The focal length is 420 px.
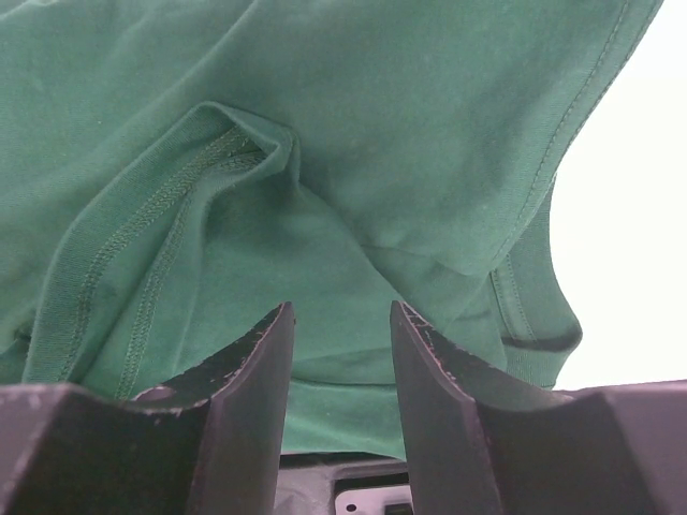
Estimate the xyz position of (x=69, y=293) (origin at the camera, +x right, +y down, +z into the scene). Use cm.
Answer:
(-10.4, 1.1, 15.7)

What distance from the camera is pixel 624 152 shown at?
18.6 cm

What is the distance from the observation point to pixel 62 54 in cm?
14.7

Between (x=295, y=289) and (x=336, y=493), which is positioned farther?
(x=336, y=493)

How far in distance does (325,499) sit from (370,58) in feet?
0.79

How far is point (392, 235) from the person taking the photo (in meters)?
0.17

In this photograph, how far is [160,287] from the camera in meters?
0.17

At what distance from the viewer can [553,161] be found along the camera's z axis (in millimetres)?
150

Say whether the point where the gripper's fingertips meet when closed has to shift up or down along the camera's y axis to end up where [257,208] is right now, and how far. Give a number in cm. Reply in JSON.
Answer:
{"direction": "up", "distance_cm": 3.9}

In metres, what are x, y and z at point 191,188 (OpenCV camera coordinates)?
(-0.055, -0.027, 0.150)

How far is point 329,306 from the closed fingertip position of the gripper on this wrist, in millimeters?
36

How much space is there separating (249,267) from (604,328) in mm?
184

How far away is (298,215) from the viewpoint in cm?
16.7

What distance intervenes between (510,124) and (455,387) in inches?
4.28

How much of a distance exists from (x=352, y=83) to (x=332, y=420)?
157mm

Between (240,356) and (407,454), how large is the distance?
57 millimetres

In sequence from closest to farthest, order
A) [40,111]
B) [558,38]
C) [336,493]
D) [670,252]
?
1. [558,38]
2. [40,111]
3. [670,252]
4. [336,493]

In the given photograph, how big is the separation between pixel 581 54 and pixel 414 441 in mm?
127

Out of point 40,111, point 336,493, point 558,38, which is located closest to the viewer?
point 558,38

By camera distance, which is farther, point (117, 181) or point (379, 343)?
point (379, 343)

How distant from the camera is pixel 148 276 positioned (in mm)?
167

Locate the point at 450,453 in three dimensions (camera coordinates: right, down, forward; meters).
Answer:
(0.017, 0.031, 0.068)

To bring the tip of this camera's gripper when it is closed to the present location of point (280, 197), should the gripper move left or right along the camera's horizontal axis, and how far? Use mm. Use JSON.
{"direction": "left", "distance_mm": 24}

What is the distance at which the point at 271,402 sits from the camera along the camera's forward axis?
0.339 ft

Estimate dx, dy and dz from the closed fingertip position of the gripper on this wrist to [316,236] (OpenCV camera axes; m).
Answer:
(-0.010, -0.028, 0.022)

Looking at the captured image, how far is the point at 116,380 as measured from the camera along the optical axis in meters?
0.18

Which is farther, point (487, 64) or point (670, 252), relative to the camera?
point (670, 252)
